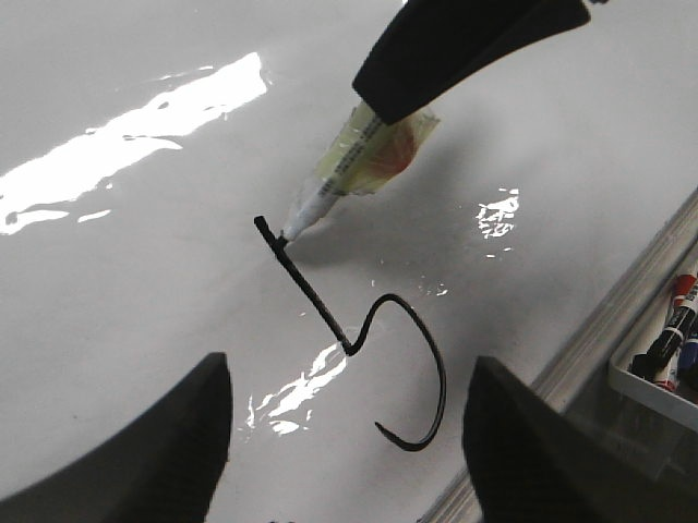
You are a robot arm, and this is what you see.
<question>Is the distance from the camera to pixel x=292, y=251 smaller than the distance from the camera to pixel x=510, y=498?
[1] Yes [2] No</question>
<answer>[2] No</answer>
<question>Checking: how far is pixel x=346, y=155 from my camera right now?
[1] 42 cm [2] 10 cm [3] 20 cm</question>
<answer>[3] 20 cm</answer>
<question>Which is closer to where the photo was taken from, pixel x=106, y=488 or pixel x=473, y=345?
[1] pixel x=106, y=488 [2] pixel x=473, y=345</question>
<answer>[1] pixel x=106, y=488</answer>
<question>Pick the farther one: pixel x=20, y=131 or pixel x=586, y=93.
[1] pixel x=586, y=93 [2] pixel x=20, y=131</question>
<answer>[1] pixel x=586, y=93</answer>
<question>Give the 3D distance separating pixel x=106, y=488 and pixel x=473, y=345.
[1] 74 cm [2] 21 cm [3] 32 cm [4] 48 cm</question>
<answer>[2] 21 cm</answer>
